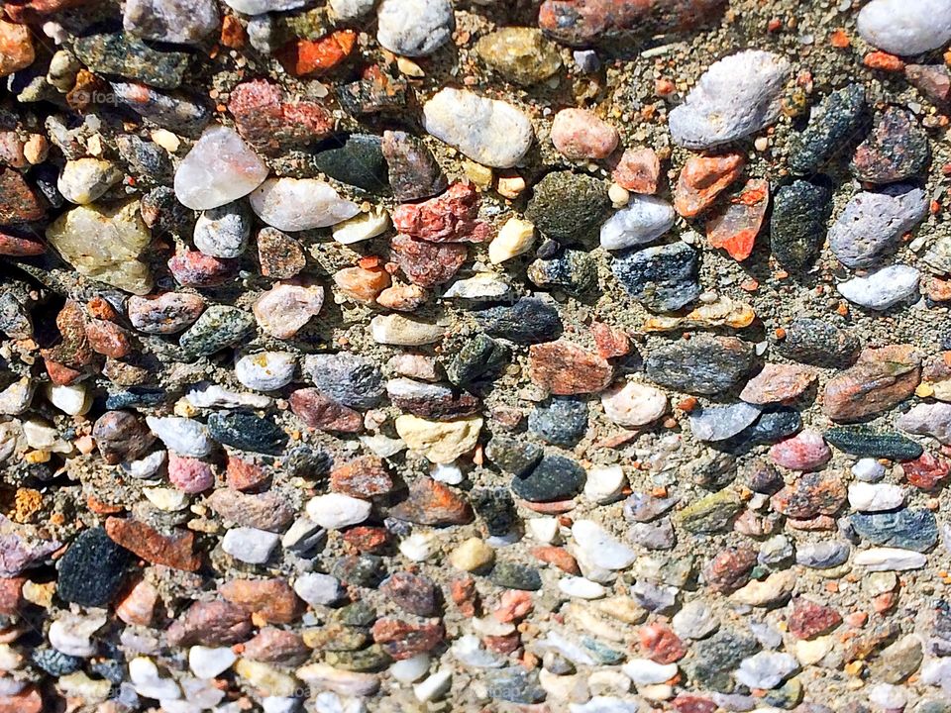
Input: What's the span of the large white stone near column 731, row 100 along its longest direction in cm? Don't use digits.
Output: Three centimetres.
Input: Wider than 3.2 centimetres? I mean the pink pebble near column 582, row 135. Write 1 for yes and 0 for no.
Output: 0
